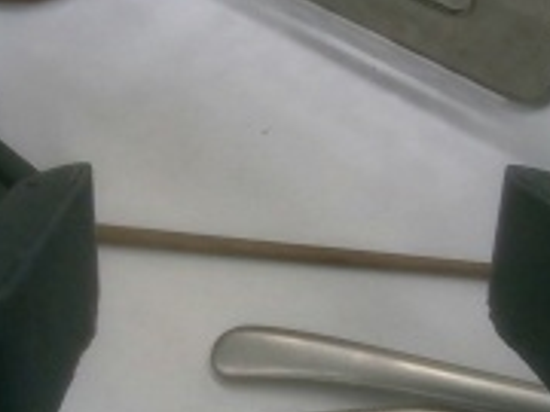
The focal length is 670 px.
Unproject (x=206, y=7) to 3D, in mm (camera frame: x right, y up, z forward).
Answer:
(-34, 97, 315)

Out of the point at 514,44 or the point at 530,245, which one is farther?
the point at 514,44

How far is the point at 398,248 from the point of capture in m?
0.234

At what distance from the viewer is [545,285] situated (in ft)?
0.299

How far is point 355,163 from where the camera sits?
25.5 centimetres

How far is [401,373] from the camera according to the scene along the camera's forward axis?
0.662 ft

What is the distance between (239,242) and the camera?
0.240 meters

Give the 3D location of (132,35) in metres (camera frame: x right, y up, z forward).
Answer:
(-0.068, 0.082, 0.310)

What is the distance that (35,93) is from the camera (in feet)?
0.972

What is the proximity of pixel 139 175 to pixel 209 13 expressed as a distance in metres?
0.096

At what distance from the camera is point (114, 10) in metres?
0.322

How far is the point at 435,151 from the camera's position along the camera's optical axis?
0.254 m

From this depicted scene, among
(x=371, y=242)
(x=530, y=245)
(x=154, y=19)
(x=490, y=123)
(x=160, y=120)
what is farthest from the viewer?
(x=154, y=19)

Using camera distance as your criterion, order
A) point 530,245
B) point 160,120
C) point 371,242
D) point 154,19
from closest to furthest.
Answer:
1. point 530,245
2. point 371,242
3. point 160,120
4. point 154,19

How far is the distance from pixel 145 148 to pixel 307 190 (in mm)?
71

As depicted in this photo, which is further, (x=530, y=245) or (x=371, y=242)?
(x=371, y=242)

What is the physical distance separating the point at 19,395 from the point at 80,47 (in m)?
0.268

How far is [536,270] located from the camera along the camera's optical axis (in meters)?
0.093

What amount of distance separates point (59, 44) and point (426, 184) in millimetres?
187

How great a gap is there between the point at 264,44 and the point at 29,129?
0.365ft

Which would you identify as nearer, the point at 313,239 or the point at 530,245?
the point at 530,245

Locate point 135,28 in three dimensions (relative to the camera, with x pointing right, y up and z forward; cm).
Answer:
(-6.7, 8.6, 31.3)

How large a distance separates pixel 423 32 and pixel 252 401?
0.157m
